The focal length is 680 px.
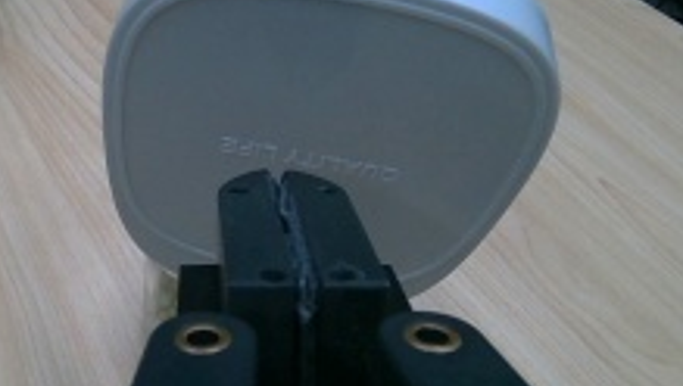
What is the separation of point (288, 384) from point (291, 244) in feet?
0.062

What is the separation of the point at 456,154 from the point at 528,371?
0.167 meters

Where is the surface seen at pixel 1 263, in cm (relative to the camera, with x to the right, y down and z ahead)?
(-13.4, 2.8, 25.0)

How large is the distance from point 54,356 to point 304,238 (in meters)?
0.179

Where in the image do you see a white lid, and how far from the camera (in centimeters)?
(332, 101), 12.5 centimeters

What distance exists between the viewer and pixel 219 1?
10.4cm

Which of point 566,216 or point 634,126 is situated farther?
point 634,126

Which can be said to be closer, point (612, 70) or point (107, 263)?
point (107, 263)

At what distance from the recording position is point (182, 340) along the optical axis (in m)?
0.069

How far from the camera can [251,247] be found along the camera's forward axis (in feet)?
0.286

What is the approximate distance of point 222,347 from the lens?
6.9 cm

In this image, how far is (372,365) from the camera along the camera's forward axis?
0.244 ft

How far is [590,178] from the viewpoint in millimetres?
368

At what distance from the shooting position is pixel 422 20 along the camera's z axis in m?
0.108

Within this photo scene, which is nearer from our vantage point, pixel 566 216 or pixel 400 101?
pixel 400 101

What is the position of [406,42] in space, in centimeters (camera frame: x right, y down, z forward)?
(1.0, -2.4, 11.2)

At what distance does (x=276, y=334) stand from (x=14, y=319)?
0.196 metres

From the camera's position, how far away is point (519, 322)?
11.58 inches
